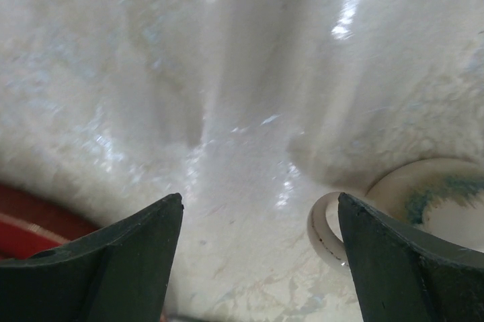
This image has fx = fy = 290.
The along-axis distance from the fingertips to the mug near x=441, y=194 works out to 11 millimeters.
The lateral move that lines the hand up with the mug near x=441, y=194 is 97 millimeters to the right.
